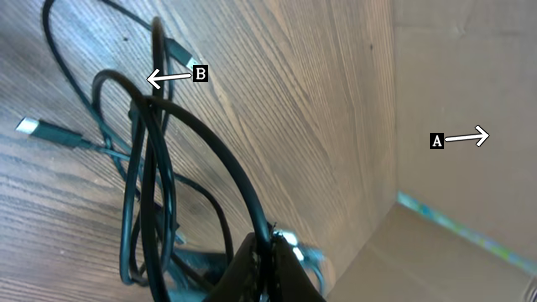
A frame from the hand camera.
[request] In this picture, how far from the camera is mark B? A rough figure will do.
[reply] Seen from the camera, mark B lies at a depth of 0.27 m.
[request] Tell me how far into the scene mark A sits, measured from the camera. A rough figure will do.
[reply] The z-distance from the camera to mark A is 0.58 m.
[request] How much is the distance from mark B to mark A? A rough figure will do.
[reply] Between mark B and mark A, the distance is 0.66 m.
